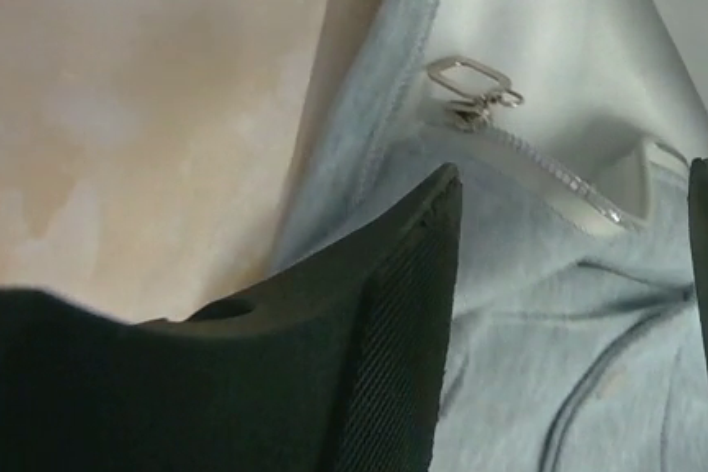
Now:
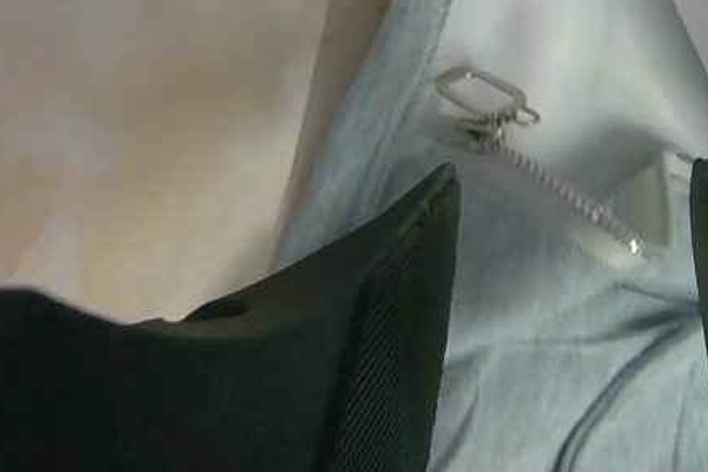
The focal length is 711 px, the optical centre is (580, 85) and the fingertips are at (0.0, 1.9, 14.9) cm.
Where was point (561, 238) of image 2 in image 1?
[543, 205]
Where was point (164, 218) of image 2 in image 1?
[178, 189]
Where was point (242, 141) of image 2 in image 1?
[249, 119]
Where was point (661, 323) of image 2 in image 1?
[645, 306]
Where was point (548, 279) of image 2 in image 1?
[531, 244]
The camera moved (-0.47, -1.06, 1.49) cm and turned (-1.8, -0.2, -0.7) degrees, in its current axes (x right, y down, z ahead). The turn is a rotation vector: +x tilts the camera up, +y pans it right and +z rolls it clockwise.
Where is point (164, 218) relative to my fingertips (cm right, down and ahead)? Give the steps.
Match in image 1: (178, 189)
Lens distortion: small
Without the rotation = (178, 189) rotated by (1.8, 0.2, 0.7) degrees = (182, 161)
Disparity in y = 161 - 218 = -57 px
Pixels from centre = 161 - 85 = 76 px
Depth = (focal length * move down - pixels from centre * move ahead) / disparity = (711 * (-1.06) - 76 * 1.49) / (-57) = (-753.66 - 113.24) / (-57) = -866.9 / (-57) = 15.2 cm
Right of the camera = (x - centre x) * depth / focal length = (164 - 580) * 15.2 / 711 = -8.9 cm
Down from the camera = (y - centre y) * depth / focal length = (218 - 85) * 15.2 / 711 = 2.8 cm
Offset = (right, down, depth) - fingertips = (-8.9, 2.8, 15.2) - (0.0, 1.9, 14.9) = (-8.9, 0.9, 0.3) cm
Between the fingers? no
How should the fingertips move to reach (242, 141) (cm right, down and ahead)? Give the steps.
Match in image 1: (249, 119)
Lens distortion: small
Without the rotation = (249, 119) rotated by (1.8, 0.2, 0.7) degrees = (252, 93)
Disparity in y = 93 - 141 = -48 px
Pixels from centre = 93 - 85 = 8 px
Depth = (focal length * move down - pixels from centre * move ahead) / disparity = (711 * (-1.06) - 8 * 1.49) / (-48) = (-753.66 - 11.92) / (-48) = -765.58 / (-48) = 15.9 cm
Right of the camera = (x - centre x) * depth / focal length = (242 - 580) * 15.9 / 711 = -7.6 cm
Down from the camera = (y - centre y) * depth / focal length = (141 - 85) * 15.9 / 711 = 1.3 cm
Offset = (right, down, depth) - fingertips = (-7.6, 1.3, 15.9) - (0.0, 1.9, 14.9) = (-7.6, -0.6, 1.0) cm
Between the fingers? no
